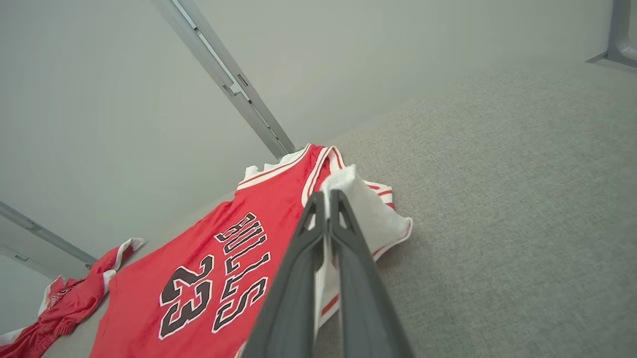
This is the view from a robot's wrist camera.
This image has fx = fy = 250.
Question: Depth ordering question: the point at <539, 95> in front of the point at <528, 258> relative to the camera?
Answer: no

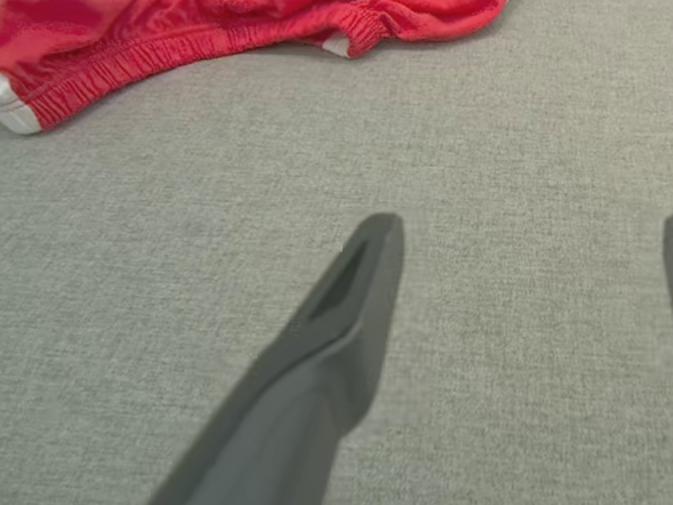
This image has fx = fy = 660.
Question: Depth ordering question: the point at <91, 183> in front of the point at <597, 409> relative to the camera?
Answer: no

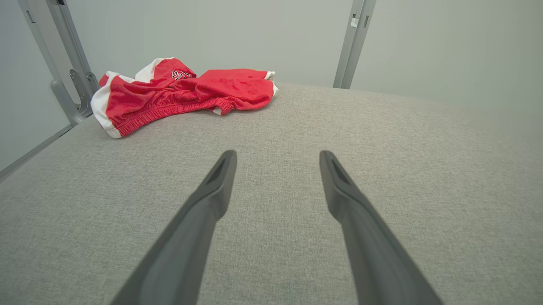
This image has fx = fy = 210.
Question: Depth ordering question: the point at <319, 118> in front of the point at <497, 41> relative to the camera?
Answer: yes

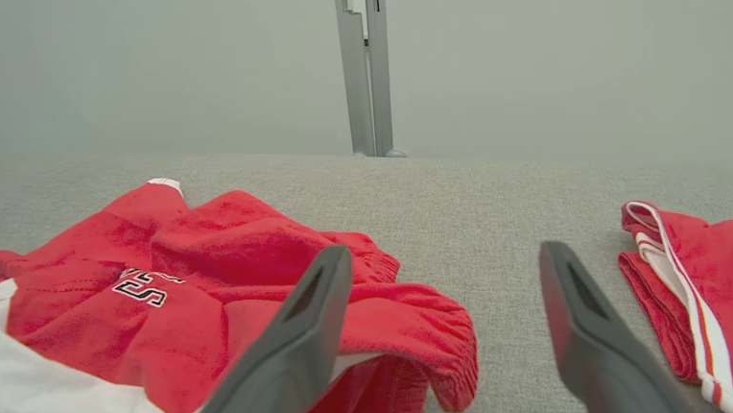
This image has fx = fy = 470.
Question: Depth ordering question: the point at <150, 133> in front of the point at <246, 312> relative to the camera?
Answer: no

